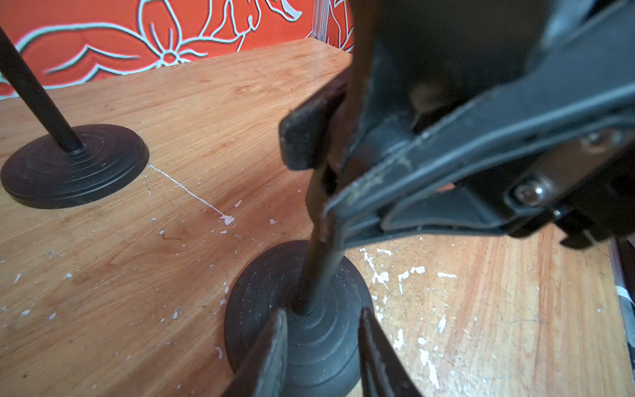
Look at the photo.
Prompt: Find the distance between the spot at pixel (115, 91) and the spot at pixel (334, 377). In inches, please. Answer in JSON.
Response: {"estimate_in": 18.5}

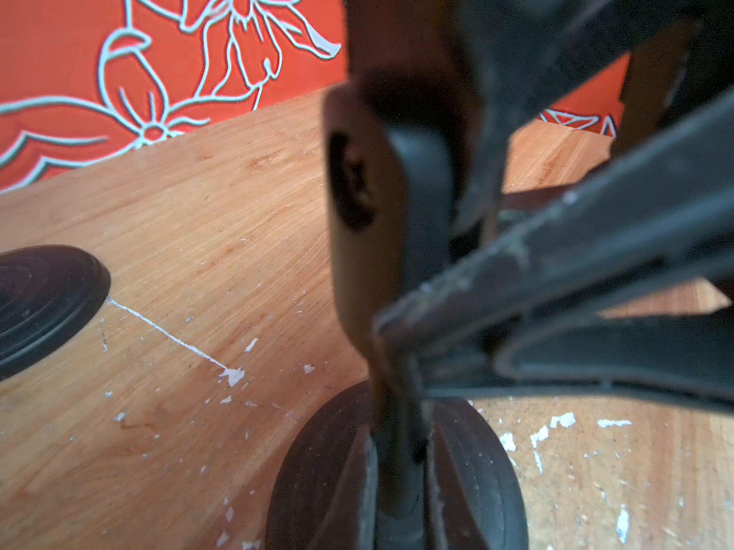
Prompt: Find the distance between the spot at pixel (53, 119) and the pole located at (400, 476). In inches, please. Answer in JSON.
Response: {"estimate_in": 20.8}

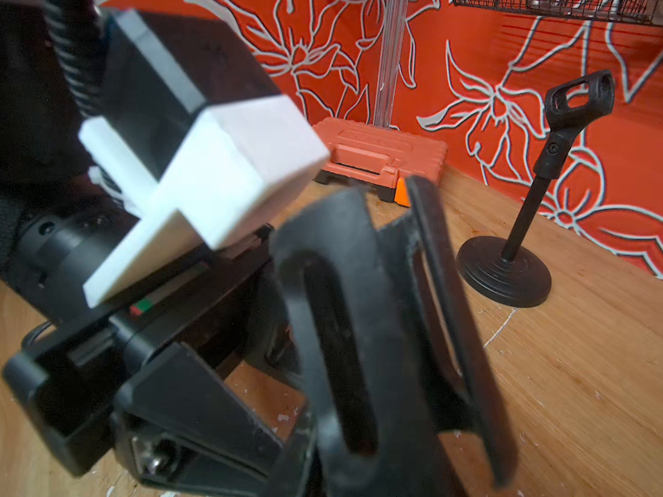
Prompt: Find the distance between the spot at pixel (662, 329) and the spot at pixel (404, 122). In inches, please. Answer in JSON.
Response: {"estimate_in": 25.1}

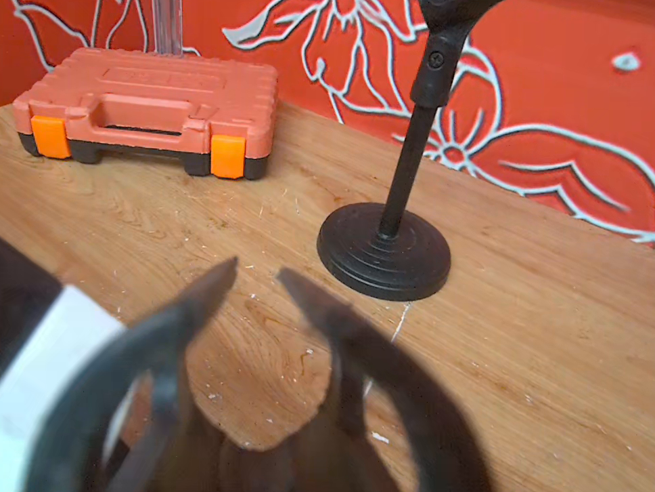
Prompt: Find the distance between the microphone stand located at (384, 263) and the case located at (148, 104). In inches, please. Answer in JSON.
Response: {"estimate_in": 11.5}

